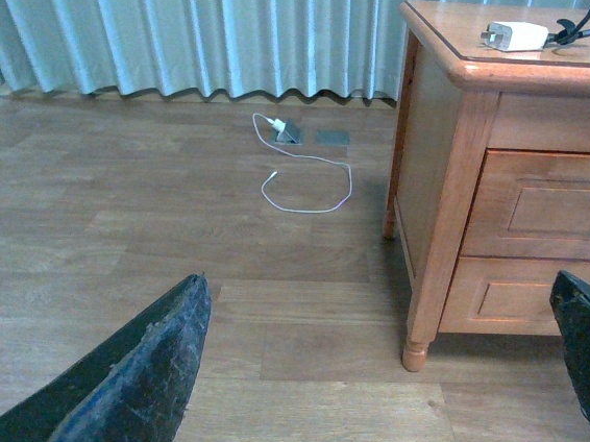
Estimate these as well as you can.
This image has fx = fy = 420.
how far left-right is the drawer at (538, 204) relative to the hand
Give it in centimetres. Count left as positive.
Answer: -23.1
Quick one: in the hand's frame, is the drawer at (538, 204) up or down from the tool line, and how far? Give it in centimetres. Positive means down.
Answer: 16.8
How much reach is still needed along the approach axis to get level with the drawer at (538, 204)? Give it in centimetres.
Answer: 34.2
